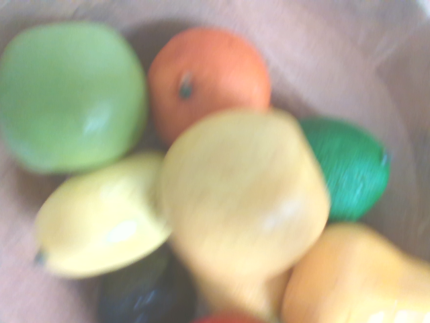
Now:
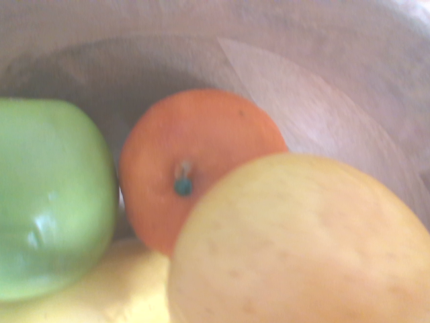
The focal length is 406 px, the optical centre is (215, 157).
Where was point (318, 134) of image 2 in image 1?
[301, 50]
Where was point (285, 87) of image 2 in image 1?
[274, 16]
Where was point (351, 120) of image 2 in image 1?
[324, 35]
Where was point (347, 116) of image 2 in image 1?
[321, 33]
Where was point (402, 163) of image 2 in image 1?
[364, 63]
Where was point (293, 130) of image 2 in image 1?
[283, 49]
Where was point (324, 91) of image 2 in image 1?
[302, 16]
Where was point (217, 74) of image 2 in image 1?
[224, 12]
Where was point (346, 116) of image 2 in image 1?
[320, 32]
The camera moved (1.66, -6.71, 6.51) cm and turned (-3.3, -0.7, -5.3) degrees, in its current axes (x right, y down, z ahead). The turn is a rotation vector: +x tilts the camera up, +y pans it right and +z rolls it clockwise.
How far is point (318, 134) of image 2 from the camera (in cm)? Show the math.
In image 1: (301, 50)
Lens distortion: small
With the camera's turn undone = (301, 50) rotated by (3.3, 0.7, 5.3) degrees = (318, 33)
Parallax in y = 33 - 134 = -101 px
Pixels from centre = 33 - 157 = -124 px
Depth = (focal length * move down - pixels from centre * move ahead) / parallax = (406 * (-6.71) - (-124) * 6.51) / (-101) = (-2724.26 - (-807.24)) / (-101) = -1917.02 / (-101) = 19.0 cm
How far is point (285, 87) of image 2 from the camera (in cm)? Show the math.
In image 1: (274, 16)
Lens distortion: small
With the camera's turn undone = (274, 16) rotated by (3.3, 0.7, 5.3) degrees = (295, -5)
Parallax in y = -5 - 87 = -92 px
Pixels from centre = -5 - 157 = -162 px
Depth = (focal length * move down - pixels from centre * move ahead) / parallax = (406 * (-6.71) - (-162) * 6.51) / (-92) = (-2724.26 - (-1054.62)) / (-92) = -1669.64 / (-92) = 18.1 cm
